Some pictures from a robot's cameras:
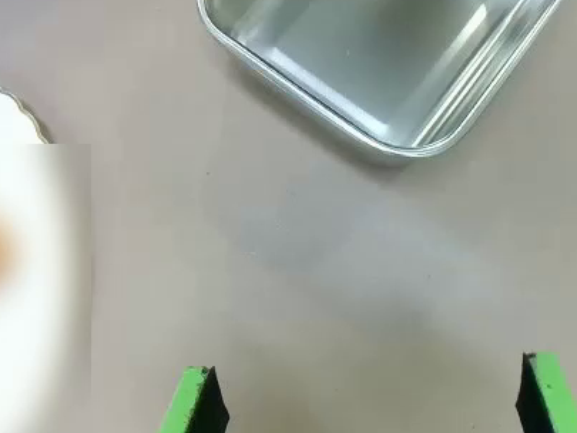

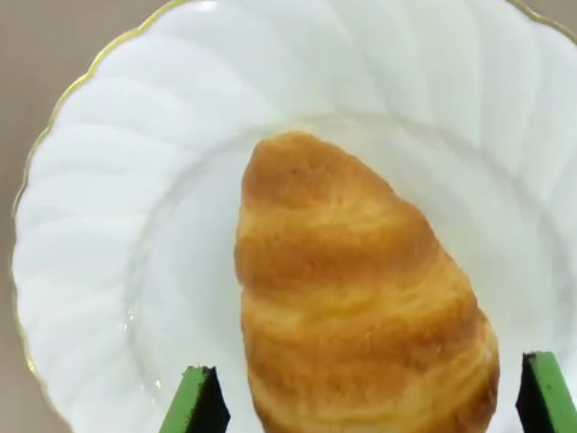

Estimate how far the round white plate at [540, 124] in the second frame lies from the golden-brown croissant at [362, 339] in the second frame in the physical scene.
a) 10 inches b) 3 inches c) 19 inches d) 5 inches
b
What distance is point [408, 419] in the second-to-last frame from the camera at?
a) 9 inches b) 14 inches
a
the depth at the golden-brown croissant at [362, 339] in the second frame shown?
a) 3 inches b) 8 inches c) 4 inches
c
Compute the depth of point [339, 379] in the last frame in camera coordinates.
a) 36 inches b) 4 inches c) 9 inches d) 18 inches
b
